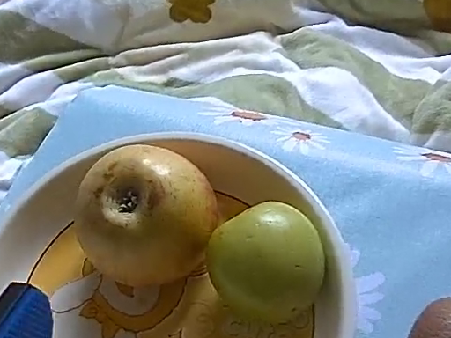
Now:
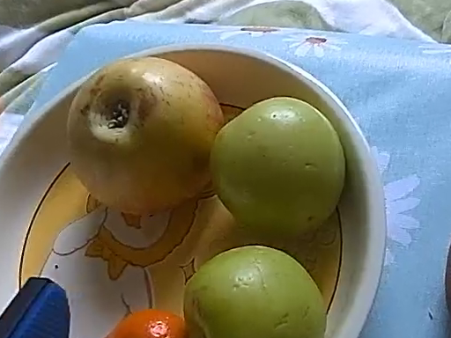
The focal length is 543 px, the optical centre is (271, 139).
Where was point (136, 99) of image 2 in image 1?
[147, 190]
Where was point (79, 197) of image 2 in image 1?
[76, 259]
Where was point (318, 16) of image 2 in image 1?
[297, 94]
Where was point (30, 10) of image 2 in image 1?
[18, 46]
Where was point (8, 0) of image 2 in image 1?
out of view
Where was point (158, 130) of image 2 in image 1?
[163, 220]
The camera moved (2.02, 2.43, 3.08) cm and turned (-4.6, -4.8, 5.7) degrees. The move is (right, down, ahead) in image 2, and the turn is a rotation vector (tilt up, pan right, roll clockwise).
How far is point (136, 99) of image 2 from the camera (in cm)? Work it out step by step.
Same point in image 1: (147, 190)
Lens distortion: small
With the camera's turn undone = (147, 190) rotated by (4.6, 4.8, -5.7) degrees = (198, 155)
Disparity in x = 198 - 136 = 62 px
Pixels from centre = 198 - 271 = -73 px
Depth = (focal length × move right - pixels from centre × move ahead) / disparity = (543 × 2.02 - (-73) × 3.08) / 62 = (1096.86 - (-224.84)) / 62 = 1321.7 / 62 = 21.3 cm
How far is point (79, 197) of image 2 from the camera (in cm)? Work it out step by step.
Same point in image 1: (76, 259)
Lens distortion: too large to triangulate
Depth by eye ≈ 26.9 cm
